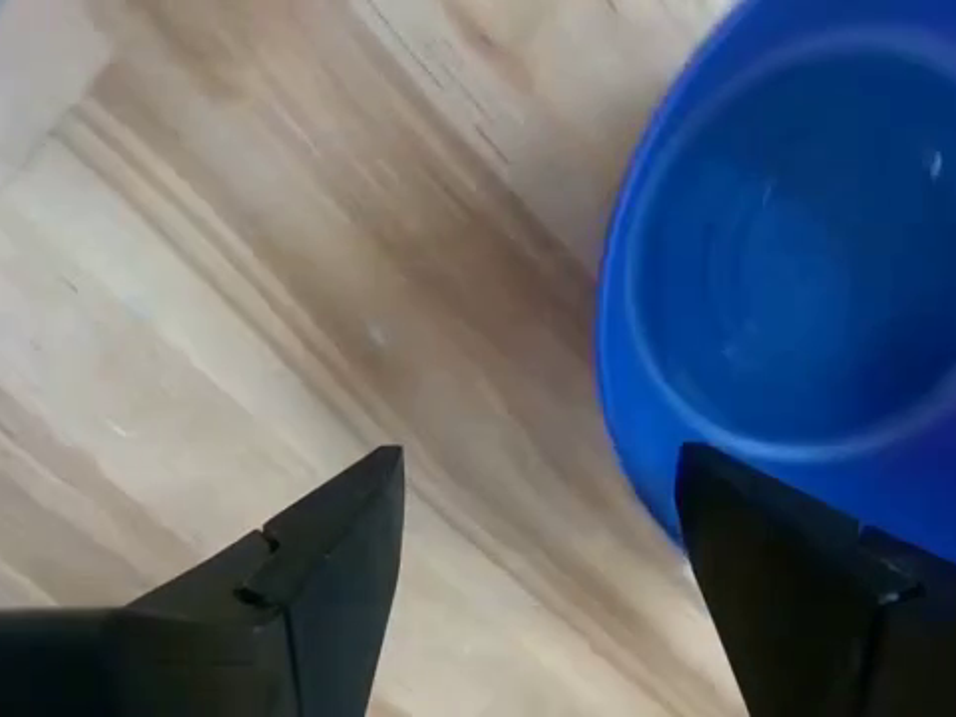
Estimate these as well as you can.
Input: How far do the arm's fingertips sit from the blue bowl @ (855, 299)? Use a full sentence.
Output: The blue bowl @ (855, 299) sits 8.6 centimetres from the gripper's fingertips.
